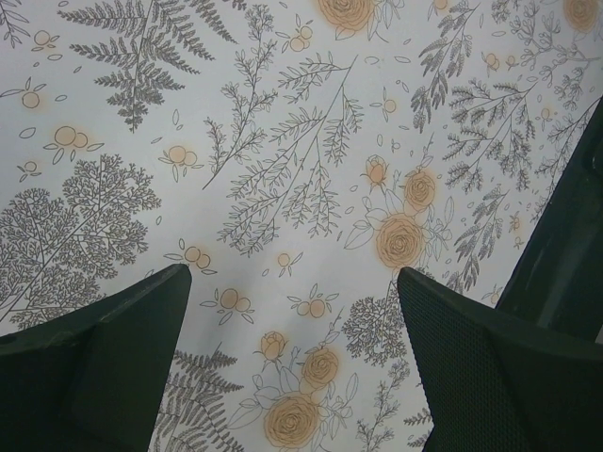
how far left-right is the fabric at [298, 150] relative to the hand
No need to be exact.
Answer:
For the fabric: 3mm right.
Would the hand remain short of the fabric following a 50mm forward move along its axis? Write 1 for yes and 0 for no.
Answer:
1
